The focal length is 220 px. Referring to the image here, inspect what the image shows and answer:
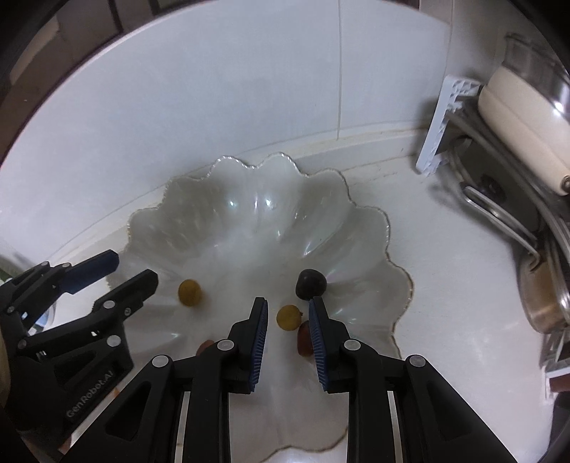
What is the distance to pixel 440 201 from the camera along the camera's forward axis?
25.8 cm

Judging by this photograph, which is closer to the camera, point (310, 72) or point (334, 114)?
point (310, 72)

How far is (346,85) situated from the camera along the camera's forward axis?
0.197 meters

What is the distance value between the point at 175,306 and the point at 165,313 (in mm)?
14

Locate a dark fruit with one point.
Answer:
(310, 284)

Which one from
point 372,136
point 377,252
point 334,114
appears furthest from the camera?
point 372,136

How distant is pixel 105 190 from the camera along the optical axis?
0.197m

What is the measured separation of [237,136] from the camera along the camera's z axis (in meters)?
0.220

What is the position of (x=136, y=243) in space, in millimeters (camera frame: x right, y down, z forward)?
(-168, -2, 203)

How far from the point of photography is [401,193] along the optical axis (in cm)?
27.0

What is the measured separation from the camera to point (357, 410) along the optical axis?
0.145 feet

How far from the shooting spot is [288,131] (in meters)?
0.236

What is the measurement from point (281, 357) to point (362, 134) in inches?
11.34

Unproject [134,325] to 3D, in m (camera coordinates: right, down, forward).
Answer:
(-0.157, 0.082, 0.173)

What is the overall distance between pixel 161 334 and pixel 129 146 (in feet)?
0.669

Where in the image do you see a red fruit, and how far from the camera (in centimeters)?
[302,342], 17.5 centimeters

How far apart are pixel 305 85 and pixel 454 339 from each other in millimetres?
316

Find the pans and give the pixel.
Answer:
(523, 118)

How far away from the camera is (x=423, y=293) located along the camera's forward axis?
0.202 m

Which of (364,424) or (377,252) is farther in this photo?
(377,252)

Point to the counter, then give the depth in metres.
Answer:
(463,285), 0.197 metres
